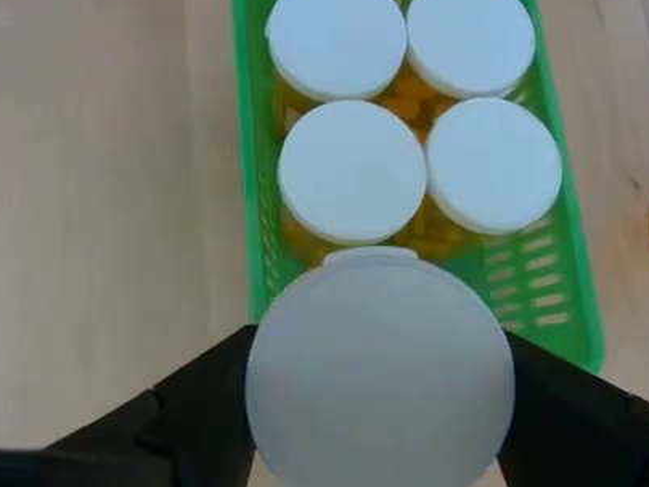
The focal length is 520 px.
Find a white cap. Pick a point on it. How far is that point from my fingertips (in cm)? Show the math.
Where the fingertips would meet: at (362, 348), depth ~ 11.0 cm
White cap: at (379, 372), depth ~ 8.9 cm
Ahead = object depth - fingertip depth = 8.9 - 11.0 = -2.1 cm
Right of the fingertips ~ 0.1 cm
Down from the fingertips ~ 0.1 cm
Straight-line distance = sqrt(ahead**2 + right**2 + down**2) = sqrt((-2.1)**2 + 0.1**2 + 0.1**2) = 2.1 cm
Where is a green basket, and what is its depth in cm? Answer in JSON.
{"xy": [526, 269], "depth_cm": 18.7}
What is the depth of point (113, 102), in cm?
22.5
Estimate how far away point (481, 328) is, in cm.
8.9
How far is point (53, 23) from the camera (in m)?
0.23
